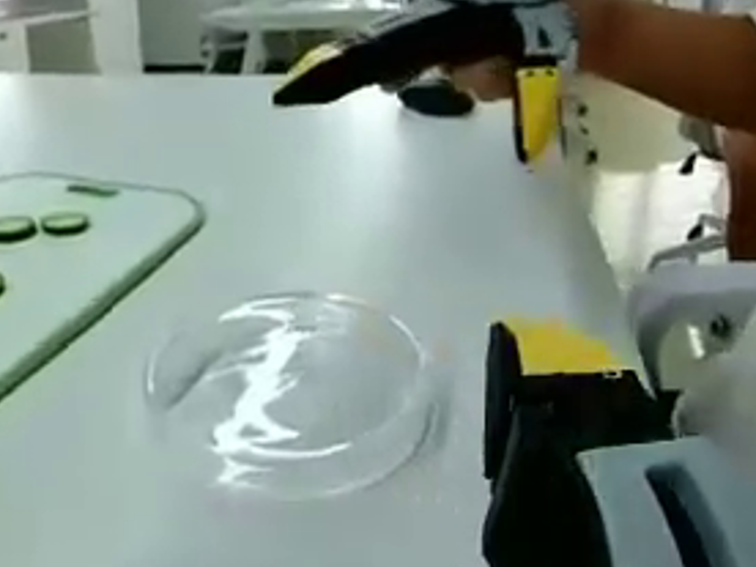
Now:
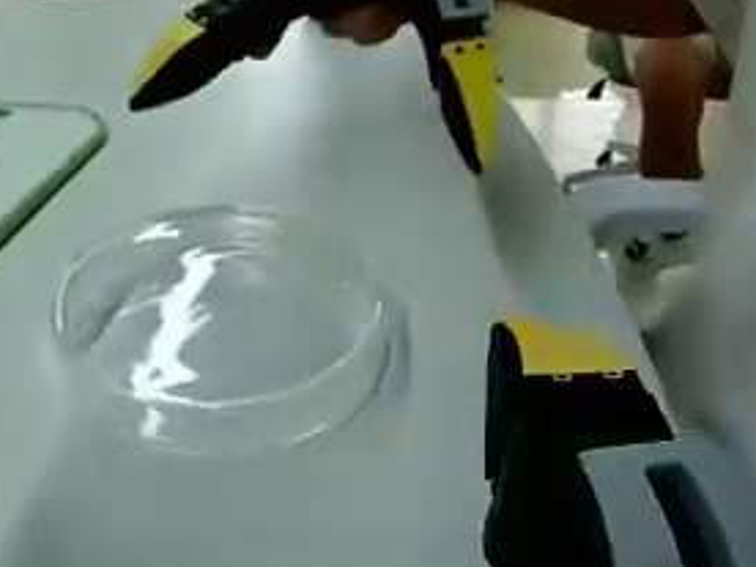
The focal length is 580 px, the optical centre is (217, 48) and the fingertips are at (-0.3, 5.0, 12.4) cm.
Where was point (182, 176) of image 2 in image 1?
[270, 261]
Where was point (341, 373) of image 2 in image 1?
[391, 431]
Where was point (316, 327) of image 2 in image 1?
[375, 393]
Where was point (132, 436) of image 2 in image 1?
[209, 482]
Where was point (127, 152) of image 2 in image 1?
[222, 235]
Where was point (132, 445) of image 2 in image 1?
[209, 489]
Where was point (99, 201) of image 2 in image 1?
[195, 282]
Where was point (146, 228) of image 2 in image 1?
[235, 307]
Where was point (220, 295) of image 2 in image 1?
[302, 367]
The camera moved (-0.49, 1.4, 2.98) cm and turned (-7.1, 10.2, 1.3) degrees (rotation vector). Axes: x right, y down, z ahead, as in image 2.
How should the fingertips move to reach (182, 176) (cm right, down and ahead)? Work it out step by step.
In image 1: (270, 261)
Lens distortion: too large to triangulate
Depth ≈ 29.0 cm
Right of the camera = (x − centre x) × depth / focal length = (182 − 217) × 29.0 / 580 = -1.8 cm
Down from the camera = (y − centre y) × depth / focal length = (176 − 48) × 29.0 / 580 = 6.4 cm
Offset = (right, down, depth) − fingertips = (-1.8, 6.4, 29.0) − (-0.3, 5.0, 12.4) = (-1.5, 1.4, 16.6) cm
Between the fingers? no
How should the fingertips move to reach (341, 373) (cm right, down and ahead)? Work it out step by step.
In image 1: (391, 431)
Lens distortion: too large to triangulate
Depth ≈ 15.1 cm
Right of the camera ≈ 3.7 cm
Down from the camera ≈ 9.7 cm
Offset = (right, down, depth) − fingertips = (3.7, 9.7, 15.1) − (-0.3, 5.0, 12.4) = (4.0, 4.7, 2.7) cm
Between the fingers? no
